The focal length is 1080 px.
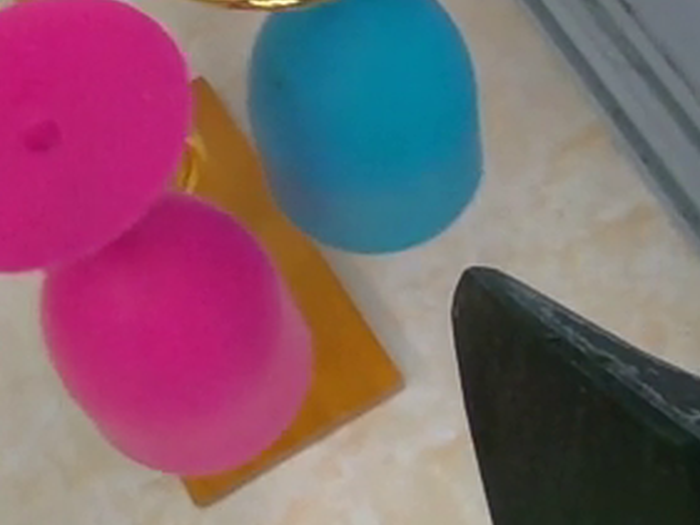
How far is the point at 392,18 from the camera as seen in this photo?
0.32 metres

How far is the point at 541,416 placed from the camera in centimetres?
12.2

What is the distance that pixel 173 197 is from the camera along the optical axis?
1.015 ft

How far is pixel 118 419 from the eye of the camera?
1.098 ft

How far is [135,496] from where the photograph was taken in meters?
0.56

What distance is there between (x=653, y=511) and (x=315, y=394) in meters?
0.46

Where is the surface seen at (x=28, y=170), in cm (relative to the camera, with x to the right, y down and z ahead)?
(-7.3, -2.1, 23.8)

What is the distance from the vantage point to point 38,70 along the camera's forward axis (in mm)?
247

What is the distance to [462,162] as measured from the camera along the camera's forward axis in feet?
1.23

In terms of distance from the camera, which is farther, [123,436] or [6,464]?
[6,464]

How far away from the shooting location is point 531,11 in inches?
25.20

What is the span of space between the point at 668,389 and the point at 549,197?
0.50 m

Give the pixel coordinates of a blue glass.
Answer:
(364,108)

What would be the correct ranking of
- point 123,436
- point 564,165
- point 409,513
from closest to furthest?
1. point 123,436
2. point 409,513
3. point 564,165

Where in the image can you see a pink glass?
[178, 332]

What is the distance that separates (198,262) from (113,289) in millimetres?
25

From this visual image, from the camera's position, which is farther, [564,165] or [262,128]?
[564,165]

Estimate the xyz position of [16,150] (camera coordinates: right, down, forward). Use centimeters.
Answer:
(-7.7, -2.6, 24.0)

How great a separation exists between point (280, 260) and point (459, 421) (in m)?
0.12
